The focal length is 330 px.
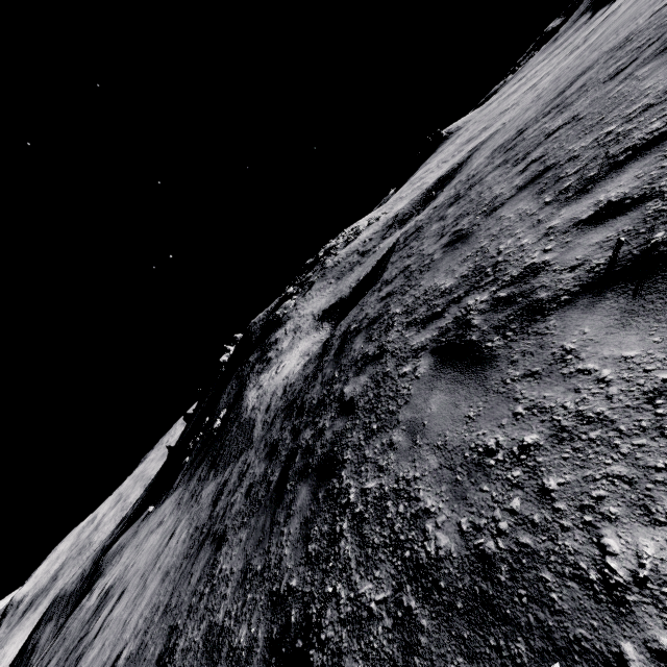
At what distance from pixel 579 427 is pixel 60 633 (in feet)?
95.8

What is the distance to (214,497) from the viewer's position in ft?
37.4

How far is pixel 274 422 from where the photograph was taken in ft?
35.9

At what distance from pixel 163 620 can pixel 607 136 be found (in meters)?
11.3

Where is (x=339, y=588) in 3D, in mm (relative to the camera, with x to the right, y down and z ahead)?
(48, 2127, 2783)

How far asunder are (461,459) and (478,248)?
13.3 ft

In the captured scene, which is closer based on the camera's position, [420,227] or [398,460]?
[398,460]

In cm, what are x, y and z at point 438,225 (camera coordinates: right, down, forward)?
(308, -317, 980)

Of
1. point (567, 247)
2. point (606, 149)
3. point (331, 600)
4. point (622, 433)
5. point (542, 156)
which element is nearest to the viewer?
point (622, 433)

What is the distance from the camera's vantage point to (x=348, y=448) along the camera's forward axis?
4441 millimetres

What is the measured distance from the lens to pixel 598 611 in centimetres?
132

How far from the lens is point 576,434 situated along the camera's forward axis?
1.89 meters

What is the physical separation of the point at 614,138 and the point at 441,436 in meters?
4.51

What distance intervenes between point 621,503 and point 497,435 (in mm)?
882

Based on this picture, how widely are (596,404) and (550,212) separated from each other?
328 centimetres

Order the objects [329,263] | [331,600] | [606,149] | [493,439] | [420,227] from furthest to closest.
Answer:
[329,263] > [420,227] > [606,149] > [331,600] > [493,439]

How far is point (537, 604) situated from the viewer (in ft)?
4.95

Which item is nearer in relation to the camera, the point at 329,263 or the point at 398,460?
the point at 398,460

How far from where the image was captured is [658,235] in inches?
97.0

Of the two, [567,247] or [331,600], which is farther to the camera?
[567,247]

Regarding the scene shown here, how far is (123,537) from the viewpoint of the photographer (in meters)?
36.5

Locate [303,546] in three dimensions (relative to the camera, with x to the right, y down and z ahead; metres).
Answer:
(-0.34, 2.42, 3.79)

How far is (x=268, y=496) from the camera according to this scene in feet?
20.5
